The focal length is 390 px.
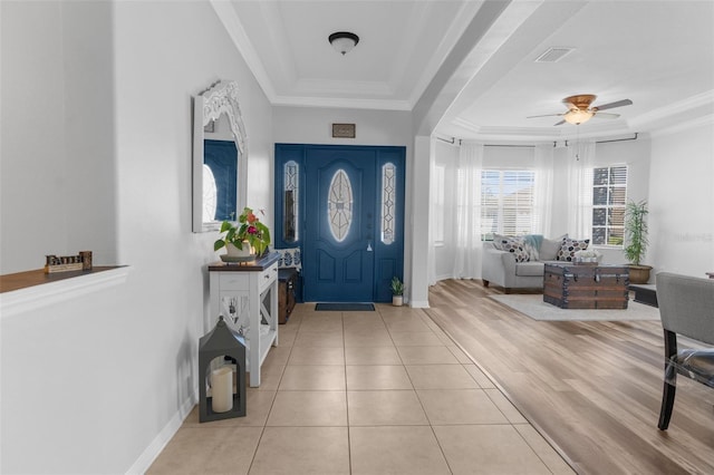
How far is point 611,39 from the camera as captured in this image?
3748mm

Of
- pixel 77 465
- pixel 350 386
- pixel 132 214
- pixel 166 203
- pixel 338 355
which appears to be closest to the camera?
pixel 77 465

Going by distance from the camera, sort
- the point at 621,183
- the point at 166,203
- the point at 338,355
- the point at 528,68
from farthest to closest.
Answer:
the point at 621,183
the point at 528,68
the point at 338,355
the point at 166,203

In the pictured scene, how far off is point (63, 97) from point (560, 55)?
4.33 m

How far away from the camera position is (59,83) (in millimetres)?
1664

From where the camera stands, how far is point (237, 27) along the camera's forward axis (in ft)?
10.7

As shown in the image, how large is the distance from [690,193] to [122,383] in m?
8.04

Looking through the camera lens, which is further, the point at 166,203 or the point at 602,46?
the point at 602,46

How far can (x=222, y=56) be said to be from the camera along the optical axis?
3.06 m

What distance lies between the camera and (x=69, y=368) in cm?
138

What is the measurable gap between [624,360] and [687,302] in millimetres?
1600

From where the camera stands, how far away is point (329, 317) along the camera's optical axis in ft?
15.9

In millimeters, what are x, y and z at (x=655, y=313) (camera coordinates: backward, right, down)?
(-5172, 3915, 1003)

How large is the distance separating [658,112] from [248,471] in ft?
24.2

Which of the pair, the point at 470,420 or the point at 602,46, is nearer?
the point at 470,420

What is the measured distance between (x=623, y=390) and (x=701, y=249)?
4.82 metres

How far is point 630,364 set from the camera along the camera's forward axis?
3.39 meters

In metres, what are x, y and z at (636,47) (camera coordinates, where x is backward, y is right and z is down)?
(-3.92, 2.78, -1.89)

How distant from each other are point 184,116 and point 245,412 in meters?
1.84

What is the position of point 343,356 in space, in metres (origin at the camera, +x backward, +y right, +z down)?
(-3.50, -0.12, 1.05)

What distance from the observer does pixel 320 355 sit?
3521 millimetres

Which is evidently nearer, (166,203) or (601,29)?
(166,203)

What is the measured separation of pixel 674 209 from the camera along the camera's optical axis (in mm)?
6637
